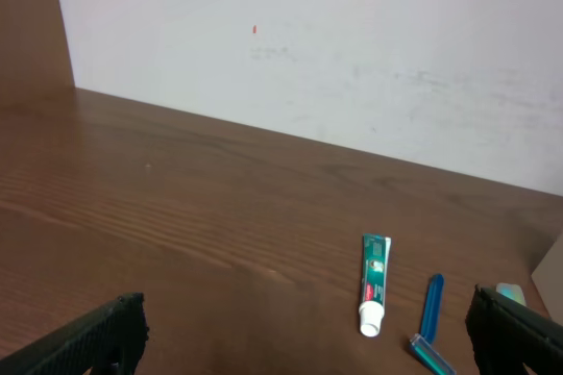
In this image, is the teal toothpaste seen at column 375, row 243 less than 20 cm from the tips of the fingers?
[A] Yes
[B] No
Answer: [B] No
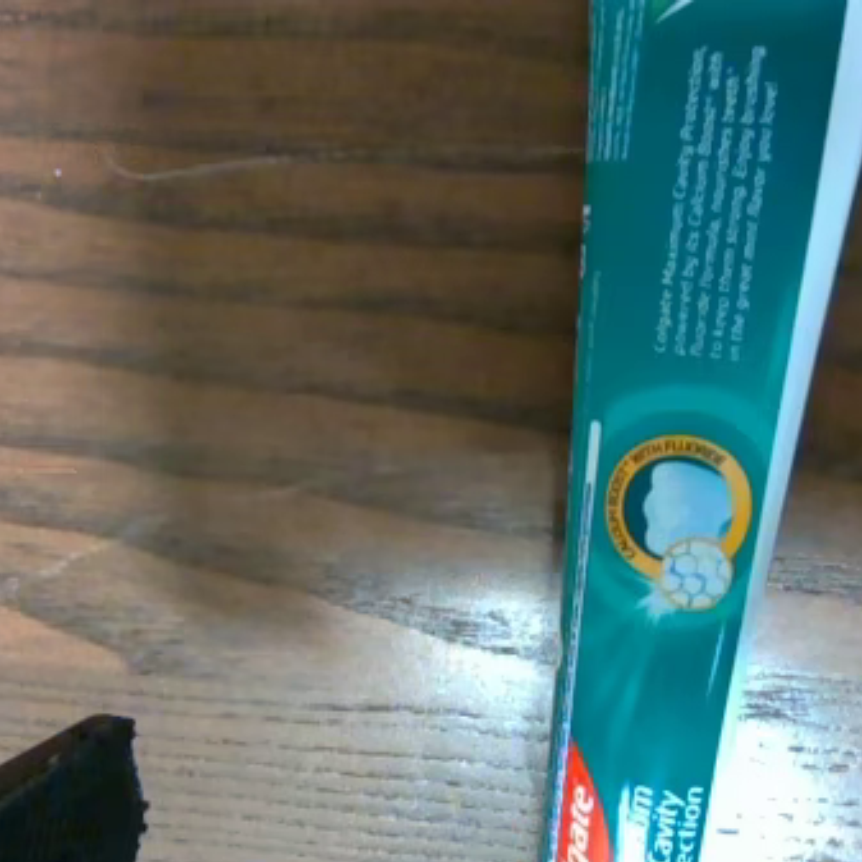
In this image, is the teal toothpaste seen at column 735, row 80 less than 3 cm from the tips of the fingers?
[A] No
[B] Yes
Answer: [A] No
